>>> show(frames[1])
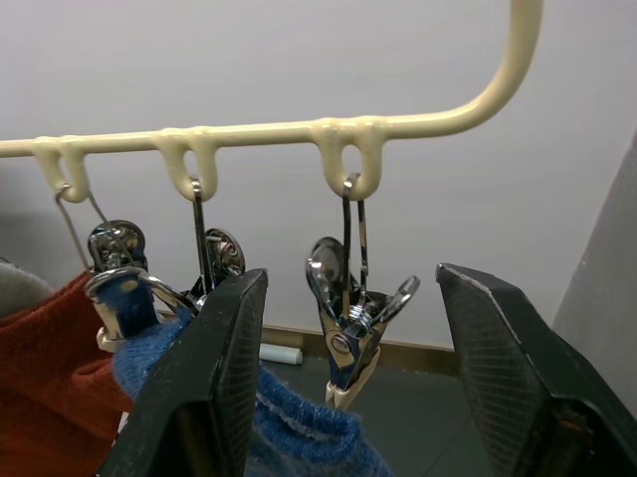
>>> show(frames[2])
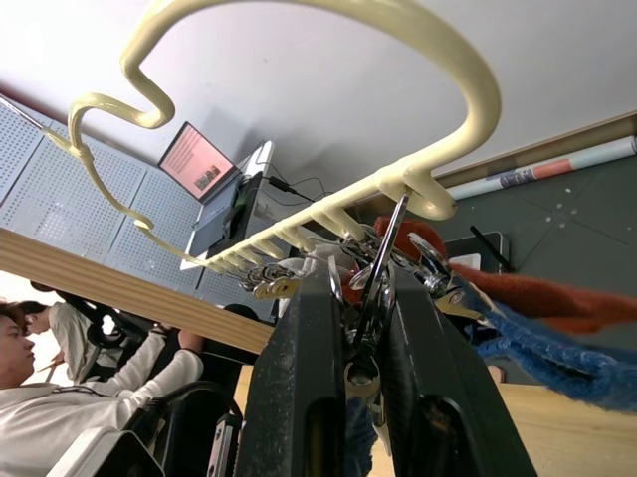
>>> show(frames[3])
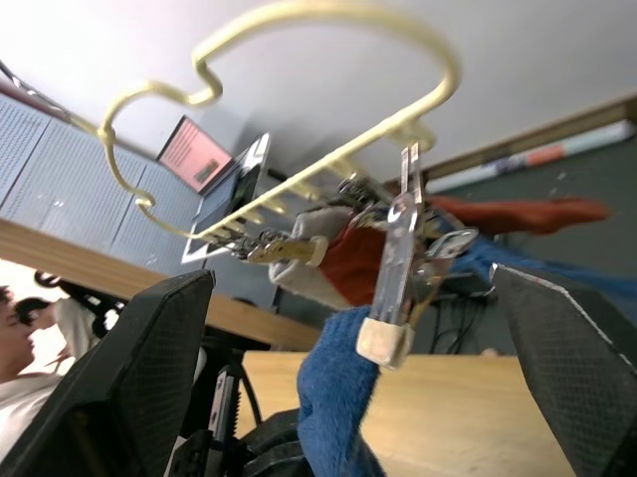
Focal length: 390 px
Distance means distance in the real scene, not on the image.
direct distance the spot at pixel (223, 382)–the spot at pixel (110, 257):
408 mm
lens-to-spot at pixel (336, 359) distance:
115 mm
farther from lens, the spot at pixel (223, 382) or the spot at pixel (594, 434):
The spot at pixel (223, 382)
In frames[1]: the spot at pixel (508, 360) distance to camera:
69 mm
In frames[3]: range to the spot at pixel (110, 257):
536 mm
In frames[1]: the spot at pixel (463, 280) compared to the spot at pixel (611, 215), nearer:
The spot at pixel (463, 280)
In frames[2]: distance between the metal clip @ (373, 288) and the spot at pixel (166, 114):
94 mm
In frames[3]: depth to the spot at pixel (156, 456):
69 mm
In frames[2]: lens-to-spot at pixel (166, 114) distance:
131 mm
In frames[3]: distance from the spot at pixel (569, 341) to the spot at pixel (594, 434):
16 mm
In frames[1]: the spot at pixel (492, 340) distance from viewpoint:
75 mm
